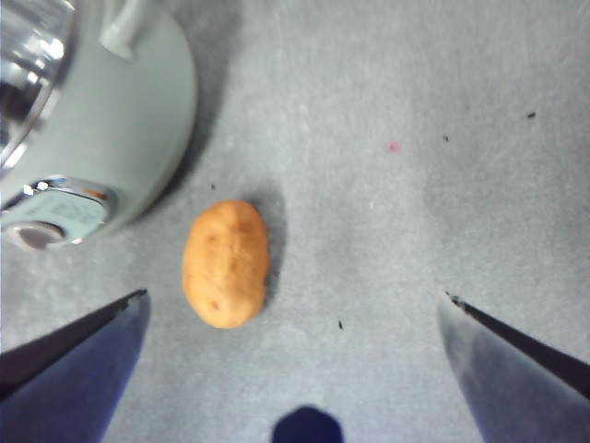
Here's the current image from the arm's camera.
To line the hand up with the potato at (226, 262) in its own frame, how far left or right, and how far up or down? left: 52 mm, then down: 59 mm
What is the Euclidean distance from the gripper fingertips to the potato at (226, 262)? 164 mm
